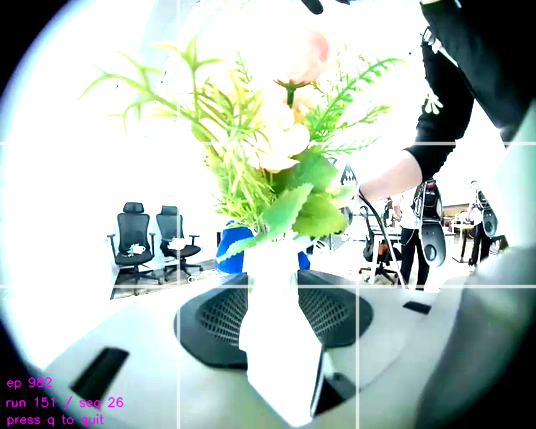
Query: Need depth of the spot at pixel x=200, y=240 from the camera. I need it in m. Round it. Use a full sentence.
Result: In this image, the depth of the spot at pixel x=200, y=240 is roughly 2.5 meters.
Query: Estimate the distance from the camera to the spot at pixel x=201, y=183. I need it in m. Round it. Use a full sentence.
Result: From the lens, the spot at pixel x=201, y=183 is about 2.4 meters away.
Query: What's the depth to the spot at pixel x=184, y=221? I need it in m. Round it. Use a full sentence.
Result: As far as I can tell, the spot at pixel x=184, y=221 is 2.2 meters from the camera.
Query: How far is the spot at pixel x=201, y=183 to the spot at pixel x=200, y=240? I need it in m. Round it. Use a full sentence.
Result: The direct distance between the spot at pixel x=201, y=183 and the spot at pixel x=200, y=240 works out to 1.2 meters.
